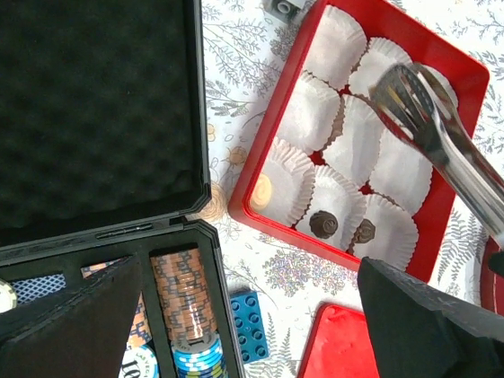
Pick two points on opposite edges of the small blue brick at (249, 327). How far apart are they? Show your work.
Physical span ≈ 6.6 cm
Edge pixels: (242, 292), (256, 360)
Span in pixels = √((256 − 242)² + (360 − 292)²) = 69 px
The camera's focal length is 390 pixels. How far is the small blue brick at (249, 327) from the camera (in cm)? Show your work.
Depth = focal length × physical span ÷ span in pixels = 390 × 6.6 ÷ 69 = 37.3 cm
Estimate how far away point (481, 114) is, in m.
0.482
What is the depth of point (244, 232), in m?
0.385
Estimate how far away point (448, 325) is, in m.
0.084
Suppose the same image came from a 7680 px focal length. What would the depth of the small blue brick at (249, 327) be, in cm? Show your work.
Depth = focal length × physical span ÷ span in pixels = 7680 × 6.6 ÷ 69 = 734.6 cm
